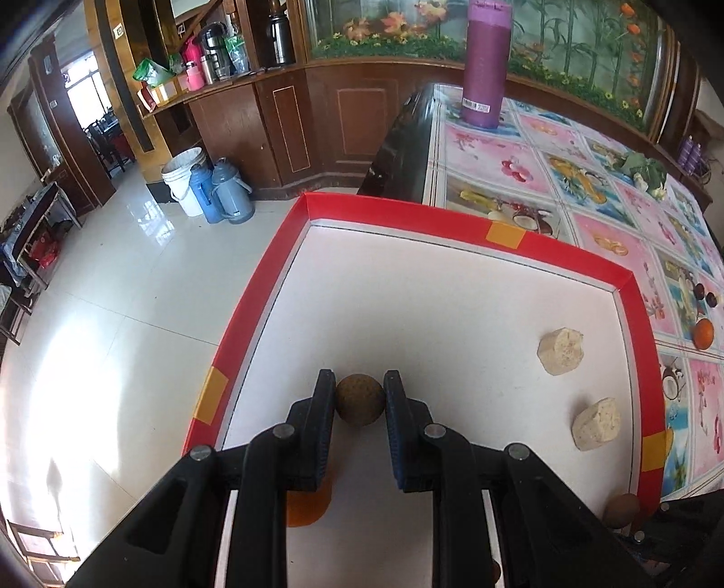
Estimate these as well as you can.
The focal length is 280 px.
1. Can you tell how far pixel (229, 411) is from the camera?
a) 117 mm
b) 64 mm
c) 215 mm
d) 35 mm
a
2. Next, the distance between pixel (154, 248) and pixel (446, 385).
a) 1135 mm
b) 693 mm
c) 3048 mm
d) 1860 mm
d
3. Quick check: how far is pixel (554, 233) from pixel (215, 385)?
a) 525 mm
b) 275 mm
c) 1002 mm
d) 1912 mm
b
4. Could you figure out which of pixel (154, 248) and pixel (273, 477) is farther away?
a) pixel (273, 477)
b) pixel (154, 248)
b
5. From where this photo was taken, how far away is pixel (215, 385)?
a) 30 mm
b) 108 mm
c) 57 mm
b
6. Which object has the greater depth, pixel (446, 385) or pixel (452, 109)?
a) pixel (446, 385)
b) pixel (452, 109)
b
